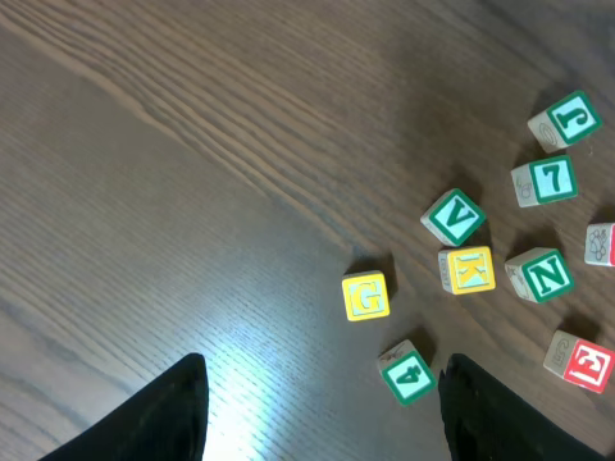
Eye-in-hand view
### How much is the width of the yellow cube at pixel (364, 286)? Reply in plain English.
The width of the yellow cube at pixel (364, 286) is 2.9 cm.

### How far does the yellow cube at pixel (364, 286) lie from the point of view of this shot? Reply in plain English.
The distance from the camera to the yellow cube at pixel (364, 286) is 29.4 cm.

